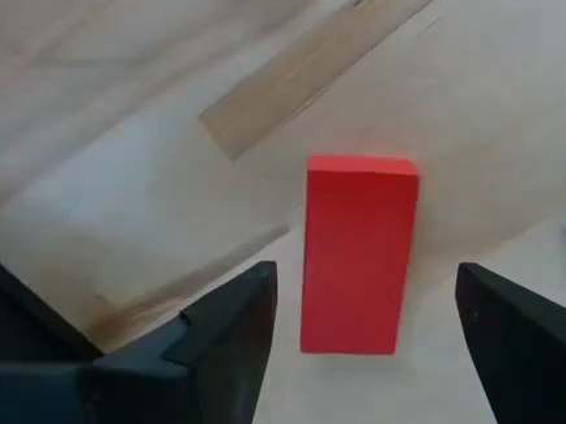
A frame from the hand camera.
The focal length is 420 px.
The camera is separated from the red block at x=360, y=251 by 11 centimeters.
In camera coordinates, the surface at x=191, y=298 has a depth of 15 centimeters.
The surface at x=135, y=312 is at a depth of 15 centimeters.
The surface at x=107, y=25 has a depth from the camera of 11 centimeters.
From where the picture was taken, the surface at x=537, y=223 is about 13 centimeters away.
